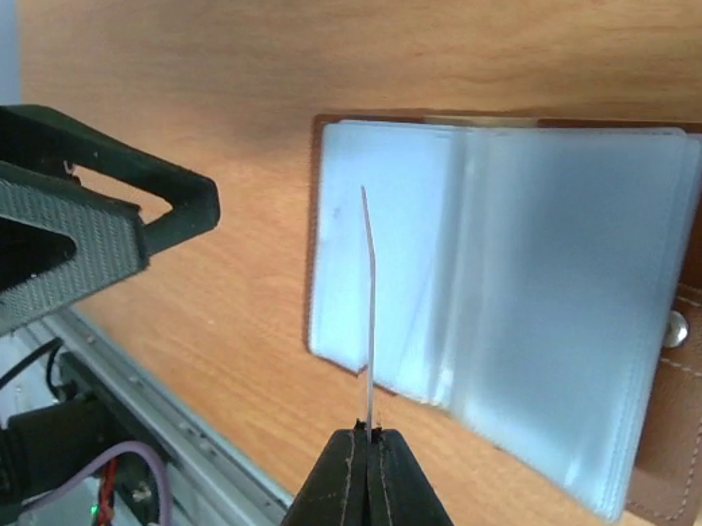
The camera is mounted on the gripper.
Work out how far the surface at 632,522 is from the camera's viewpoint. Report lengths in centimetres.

14.6 cm.

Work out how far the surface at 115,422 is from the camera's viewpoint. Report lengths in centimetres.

40.0 cm.

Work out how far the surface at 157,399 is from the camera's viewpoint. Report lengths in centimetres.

38.2 cm.

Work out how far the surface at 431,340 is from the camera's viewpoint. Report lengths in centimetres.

17.9 cm.

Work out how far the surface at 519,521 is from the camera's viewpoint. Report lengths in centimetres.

17.3 cm.

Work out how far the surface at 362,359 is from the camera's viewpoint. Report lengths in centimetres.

20.5 cm.

